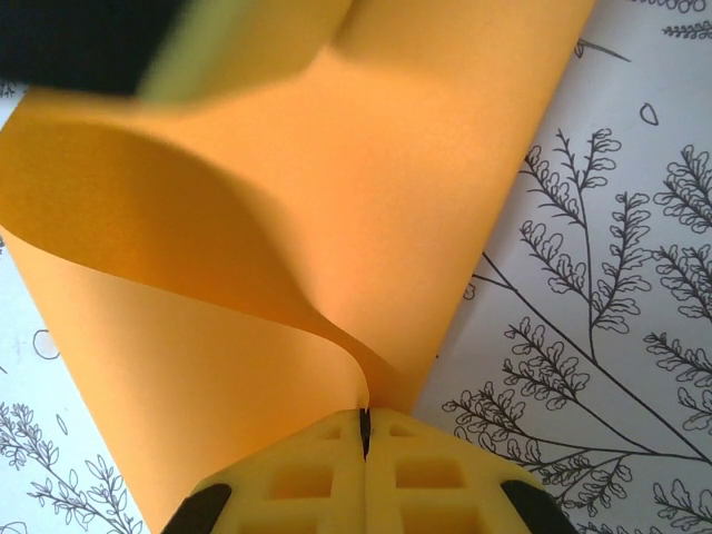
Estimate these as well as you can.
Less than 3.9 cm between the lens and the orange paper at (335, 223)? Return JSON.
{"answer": false}
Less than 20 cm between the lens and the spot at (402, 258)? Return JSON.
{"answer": true}
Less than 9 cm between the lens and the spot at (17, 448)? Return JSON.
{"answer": false}
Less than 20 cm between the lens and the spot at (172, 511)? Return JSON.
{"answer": true}
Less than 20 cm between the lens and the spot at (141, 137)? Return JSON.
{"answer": true}
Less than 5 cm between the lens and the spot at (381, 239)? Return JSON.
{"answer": false}
